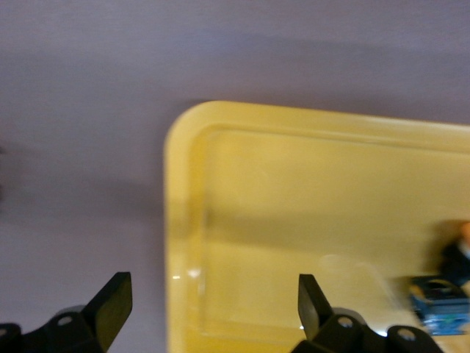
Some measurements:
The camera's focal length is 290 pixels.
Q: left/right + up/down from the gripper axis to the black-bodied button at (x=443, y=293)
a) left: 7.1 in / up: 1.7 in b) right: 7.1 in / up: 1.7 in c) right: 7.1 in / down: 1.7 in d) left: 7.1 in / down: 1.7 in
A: c) right: 7.1 in / down: 1.7 in
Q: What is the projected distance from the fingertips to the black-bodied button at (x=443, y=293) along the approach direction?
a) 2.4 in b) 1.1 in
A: a) 2.4 in
